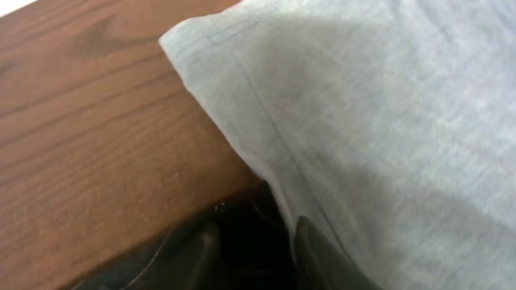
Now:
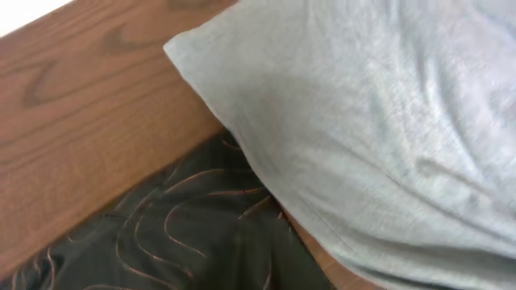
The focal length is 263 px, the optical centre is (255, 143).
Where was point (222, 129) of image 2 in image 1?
[251, 181]
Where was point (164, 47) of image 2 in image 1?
[162, 39]
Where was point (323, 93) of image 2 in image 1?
[446, 118]
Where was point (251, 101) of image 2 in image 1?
[305, 130]
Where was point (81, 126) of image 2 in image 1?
[18, 161]
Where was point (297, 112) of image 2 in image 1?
[397, 152]
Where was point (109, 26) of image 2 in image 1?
[93, 19]
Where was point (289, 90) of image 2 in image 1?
[376, 111]
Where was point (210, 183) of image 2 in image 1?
out of view
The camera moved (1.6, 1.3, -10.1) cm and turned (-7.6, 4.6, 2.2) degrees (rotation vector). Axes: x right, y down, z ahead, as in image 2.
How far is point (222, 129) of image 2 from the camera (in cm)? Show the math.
Same point in image 1: (251, 181)
Lens distortion: small
Corrected for the turn = (251, 181) rotated by (7.6, -4.6, -2.2) degrees = (231, 146)
Shift in y = 146 - 129 = 17 px
Pixels from centre = 146 - 143 = 3 px
Depth = (focal length * move down - pixels from centre * move ahead) / shift = (263 * 1.3 - 3 * (-10.1)) / 17 = (341.9 - (-30.3)) / 17 = 372.2 / 17 = 21.9 cm
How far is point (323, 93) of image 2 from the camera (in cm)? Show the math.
Same point in image 1: (446, 118)
Lens distortion: small
Corrected for the turn = (446, 118) rotated by (7.6, -4.6, -2.2) degrees = (418, 78)
Shift in x = 418 - 323 = 95 px
Pixels from centre = 418 - 255 = 163 px
Depth = (focal length * move right - pixels from centre * move ahead) / shift = (263 * 1.6 - 163 * (-10.1)) / 95 = (420.8 - (-1646.3)) / 95 = 2067.1 / 95 = 21.8 cm
